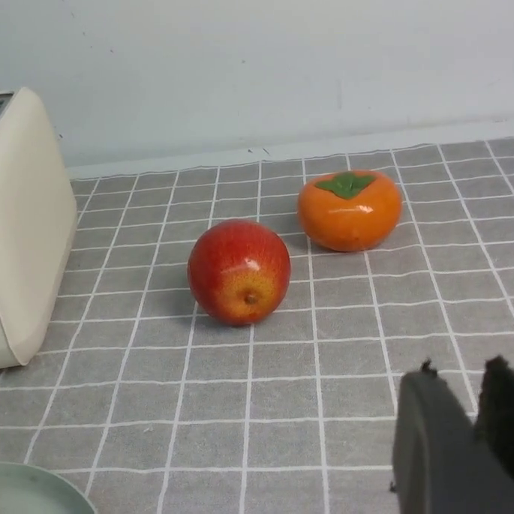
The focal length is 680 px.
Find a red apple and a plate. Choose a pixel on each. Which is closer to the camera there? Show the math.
Red apple: pixel (239, 261), depth ≈ 50.1 cm
Plate: pixel (9, 488), depth ≈ 42.6 cm
Comparison: 42.6 < 50.1
Answer: plate
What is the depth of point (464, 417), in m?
0.09
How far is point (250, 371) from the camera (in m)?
0.50
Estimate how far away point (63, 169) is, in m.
0.65
